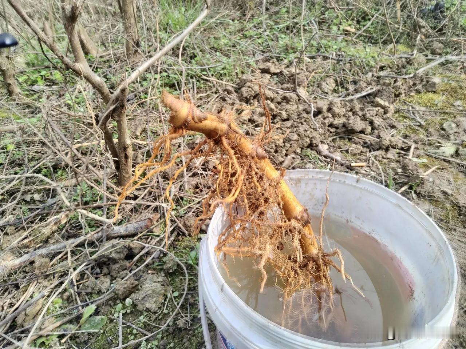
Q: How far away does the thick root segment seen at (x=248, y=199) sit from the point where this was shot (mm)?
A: 405 millimeters
